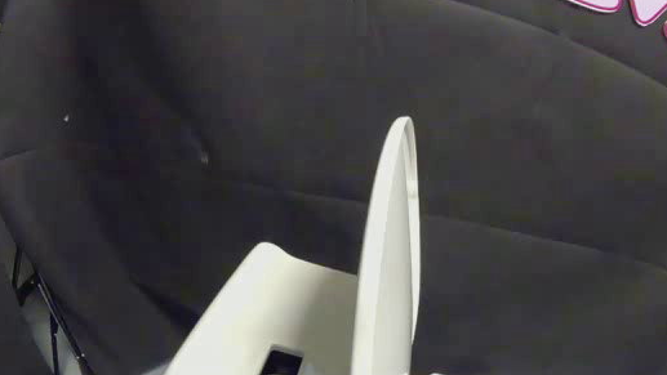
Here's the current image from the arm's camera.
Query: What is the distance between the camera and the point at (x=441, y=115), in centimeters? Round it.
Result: 61cm
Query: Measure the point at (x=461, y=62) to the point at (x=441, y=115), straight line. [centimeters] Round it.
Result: 10cm
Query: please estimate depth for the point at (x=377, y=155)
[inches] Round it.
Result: 26in
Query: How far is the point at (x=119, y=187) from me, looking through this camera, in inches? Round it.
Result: 28in
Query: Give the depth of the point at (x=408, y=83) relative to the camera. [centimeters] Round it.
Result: 59cm
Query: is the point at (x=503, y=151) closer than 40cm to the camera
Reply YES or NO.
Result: NO
